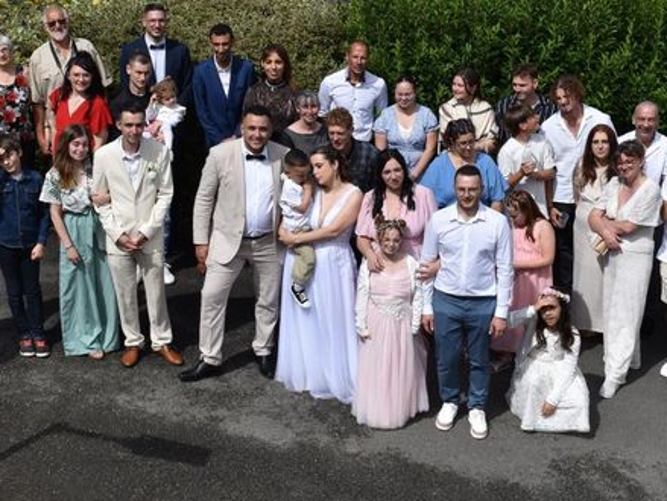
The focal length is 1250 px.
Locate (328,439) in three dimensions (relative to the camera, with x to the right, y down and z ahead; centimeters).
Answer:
(-3, 121, 802)

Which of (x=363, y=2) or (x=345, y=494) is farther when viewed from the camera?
(x=363, y=2)

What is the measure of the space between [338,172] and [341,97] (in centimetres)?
156

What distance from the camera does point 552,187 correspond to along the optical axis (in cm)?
919

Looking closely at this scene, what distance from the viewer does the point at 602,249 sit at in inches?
340

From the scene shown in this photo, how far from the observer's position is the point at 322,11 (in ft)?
39.0

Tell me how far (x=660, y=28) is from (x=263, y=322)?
4.15 meters

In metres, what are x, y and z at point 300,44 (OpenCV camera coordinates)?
(-0.31, -1.91, 11.60)

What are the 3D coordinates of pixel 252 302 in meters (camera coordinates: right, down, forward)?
(-0.65, 0.43, 10.20)

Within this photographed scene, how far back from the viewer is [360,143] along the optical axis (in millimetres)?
9009

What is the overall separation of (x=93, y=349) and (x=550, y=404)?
3.40 m

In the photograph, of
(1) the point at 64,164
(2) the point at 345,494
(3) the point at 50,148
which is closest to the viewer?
(2) the point at 345,494

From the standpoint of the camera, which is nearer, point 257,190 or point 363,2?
point 257,190

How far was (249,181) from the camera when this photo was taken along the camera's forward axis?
859 centimetres

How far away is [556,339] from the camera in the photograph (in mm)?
8008

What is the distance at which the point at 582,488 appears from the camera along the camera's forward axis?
7.39 metres

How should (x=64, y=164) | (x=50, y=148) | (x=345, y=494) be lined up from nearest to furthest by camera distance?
(x=345, y=494) < (x=64, y=164) < (x=50, y=148)

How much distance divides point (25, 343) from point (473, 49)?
442cm

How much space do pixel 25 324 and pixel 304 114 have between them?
2571 mm

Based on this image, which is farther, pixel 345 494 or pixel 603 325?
pixel 603 325

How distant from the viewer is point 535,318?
820 centimetres

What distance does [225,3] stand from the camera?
12.2 meters

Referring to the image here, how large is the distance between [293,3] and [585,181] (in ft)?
14.4
